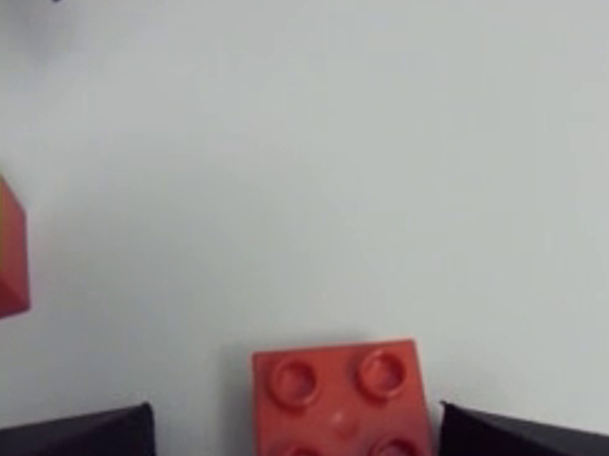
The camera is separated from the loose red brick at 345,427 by 9.7 centimetres.
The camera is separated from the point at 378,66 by 18.0 centimetres.
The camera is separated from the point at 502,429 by 8.7 centimetres.
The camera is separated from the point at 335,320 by 13.0 centimetres.
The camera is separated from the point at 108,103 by 17.1 centimetres.
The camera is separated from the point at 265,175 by 15.4 centimetres.
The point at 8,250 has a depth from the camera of 12.5 centimetres.
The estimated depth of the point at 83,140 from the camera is 16.2 centimetres.
